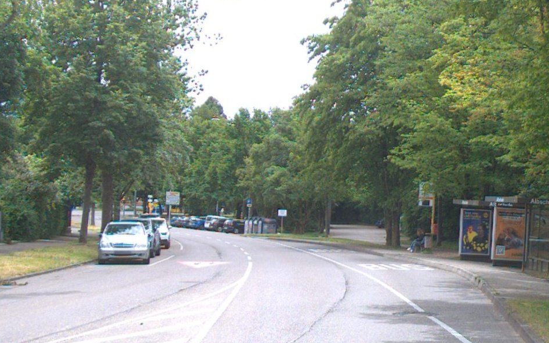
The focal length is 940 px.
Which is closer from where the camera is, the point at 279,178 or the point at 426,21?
the point at 426,21

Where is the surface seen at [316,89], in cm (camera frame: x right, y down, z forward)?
(241, -449, 5413)

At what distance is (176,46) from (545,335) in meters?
36.9

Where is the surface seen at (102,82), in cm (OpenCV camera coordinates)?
(-734, -363, 4188)

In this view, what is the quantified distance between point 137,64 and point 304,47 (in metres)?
18.7

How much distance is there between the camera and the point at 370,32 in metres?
52.9

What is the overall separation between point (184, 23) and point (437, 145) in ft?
46.8

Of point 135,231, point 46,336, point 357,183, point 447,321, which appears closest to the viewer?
point 46,336

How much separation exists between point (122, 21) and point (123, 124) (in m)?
4.50

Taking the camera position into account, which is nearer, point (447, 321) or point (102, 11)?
point (447, 321)

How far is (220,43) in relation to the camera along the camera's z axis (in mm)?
49928

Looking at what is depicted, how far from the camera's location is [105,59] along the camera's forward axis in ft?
129

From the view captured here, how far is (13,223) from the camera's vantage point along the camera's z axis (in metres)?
47.2

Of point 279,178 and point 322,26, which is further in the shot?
point 279,178

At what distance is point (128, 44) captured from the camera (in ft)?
131

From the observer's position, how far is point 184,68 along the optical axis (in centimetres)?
4719

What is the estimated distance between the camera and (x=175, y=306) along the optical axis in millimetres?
17441

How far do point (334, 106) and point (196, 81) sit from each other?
9709mm

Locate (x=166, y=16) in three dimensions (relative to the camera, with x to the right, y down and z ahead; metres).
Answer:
(-5.20, -7.17, 46.94)

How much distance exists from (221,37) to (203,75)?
82.0 inches

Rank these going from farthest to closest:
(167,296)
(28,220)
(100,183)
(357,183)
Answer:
(357,183) → (100,183) → (28,220) → (167,296)

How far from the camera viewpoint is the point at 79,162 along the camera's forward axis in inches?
1674

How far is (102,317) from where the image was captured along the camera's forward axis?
600 inches
